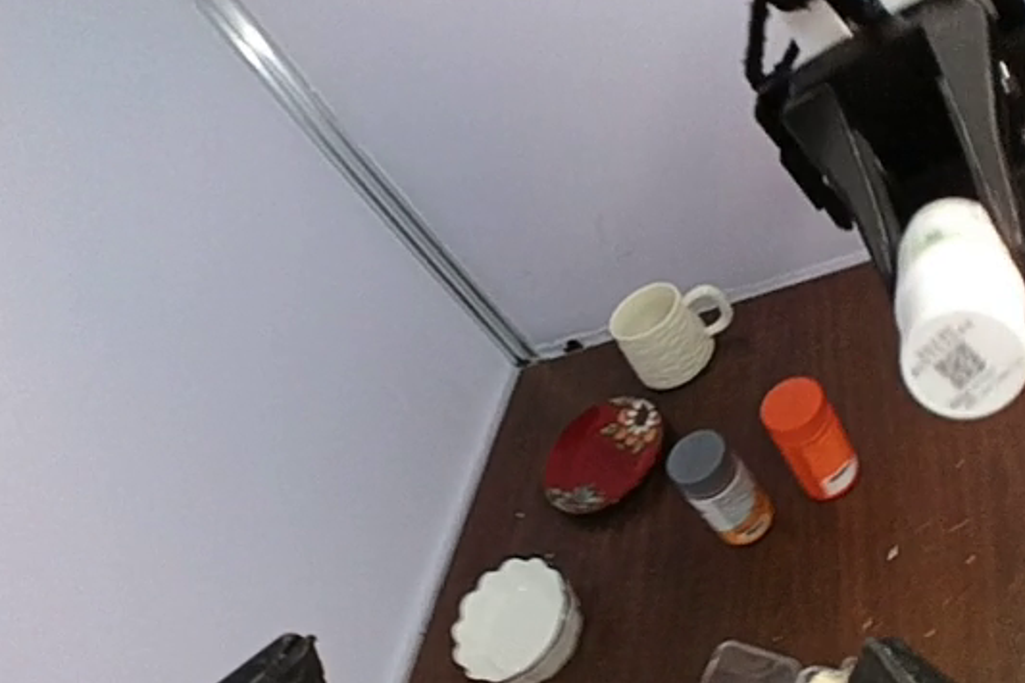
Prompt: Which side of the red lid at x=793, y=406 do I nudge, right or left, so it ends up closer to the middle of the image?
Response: right

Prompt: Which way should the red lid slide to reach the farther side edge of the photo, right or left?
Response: left

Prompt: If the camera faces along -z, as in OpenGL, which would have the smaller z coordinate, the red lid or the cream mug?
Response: the cream mug

